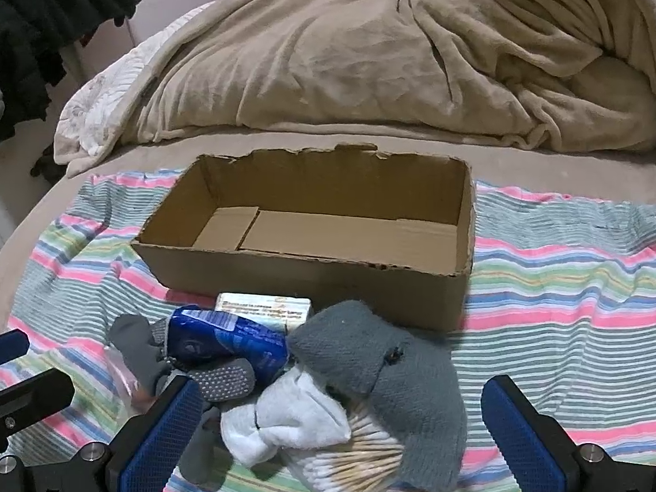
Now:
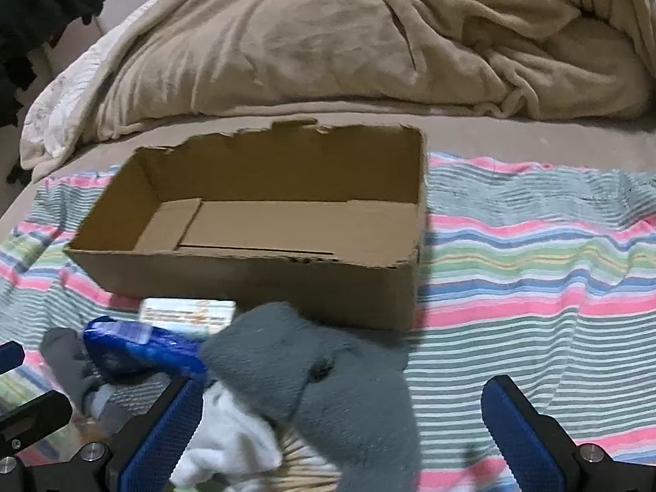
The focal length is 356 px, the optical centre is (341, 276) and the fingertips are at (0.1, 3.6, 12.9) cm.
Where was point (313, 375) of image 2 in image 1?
[387, 360]
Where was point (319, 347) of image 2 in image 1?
[392, 338]
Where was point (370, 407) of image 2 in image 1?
[430, 388]
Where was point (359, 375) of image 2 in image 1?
[422, 362]
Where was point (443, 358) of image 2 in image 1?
[480, 355]
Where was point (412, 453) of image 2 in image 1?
[460, 432]
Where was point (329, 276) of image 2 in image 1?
[393, 281]
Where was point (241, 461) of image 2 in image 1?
[315, 435]
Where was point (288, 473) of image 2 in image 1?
[352, 448]
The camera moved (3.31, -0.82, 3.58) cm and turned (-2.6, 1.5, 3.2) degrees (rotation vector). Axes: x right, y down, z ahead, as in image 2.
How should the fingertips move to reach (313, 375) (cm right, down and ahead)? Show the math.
Match in image 1: (387, 360)
Lens distortion: small
Corrected for the turn = (387, 360) rotated by (2.6, -1.5, -3.2) degrees = (381, 340)
Parallax in x = 381 − 313 = 68 px
Pixels from centre = 381 − 341 = 40 px
Depth = (focal length × move right − pixels from centre × move ahead) / parallax = (356 × 3.31 − 40 × 3.58) / 68 = (1178.36 − 143.2) / 68 = 1035.16 / 68 = 15.2 cm
Right of the camera = (x − centre x) × depth / focal length = (313 − 341) × 15.2 / 356 = -1.2 cm
Down from the camera = (y − centre y) × depth / focal length = (375 − 276) × 15.2 / 356 = 4.2 cm
Offset = (right, down, depth) − fingertips = (-1.2, 4.2, 15.2) − (0.1, 3.6, 12.9) = (-1.3, 0.6, 2.3) cm
Between the fingers? no
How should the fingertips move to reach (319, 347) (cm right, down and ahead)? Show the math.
Match in image 1: (392, 338)
Lens distortion: small
Corrected for the turn = (392, 338) rotated by (2.6, -1.5, -3.2) degrees = (385, 319)
Parallax in x = 385 − 319 = 66 px
Pixels from centre = 385 − 341 = 44 px
Depth = (focal length × move right − pixels from centre × move ahead) / parallax = (356 × 3.31 − 44 × 3.58) / 66 = (1178.36 − 157.52) / 66 = 1020.84 / 66 = 15.5 cm
Right of the camera = (x − centre x) × depth / focal length = (319 − 341) × 15.5 / 356 = -1.0 cm
Down from the camera = (y − centre y) × depth / focal length = (347 − 276) × 15.5 / 356 = 3.1 cm
Offset = (right, down, depth) − fingertips = (-1.0, 3.1, 15.5) − (0.1, 3.6, 12.9) = (-1.1, -0.5, 2.6) cm
Between the fingers? no
